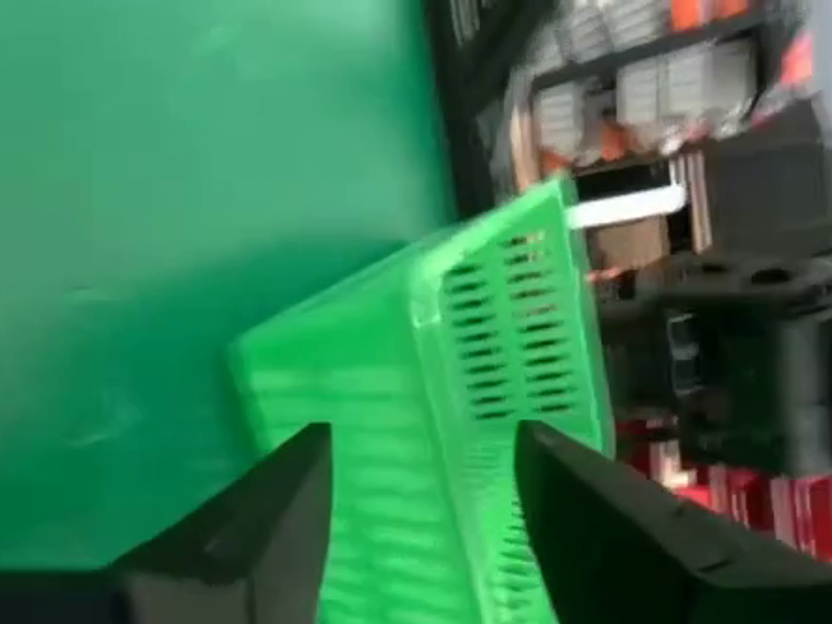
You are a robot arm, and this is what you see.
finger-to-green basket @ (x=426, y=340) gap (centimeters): 2
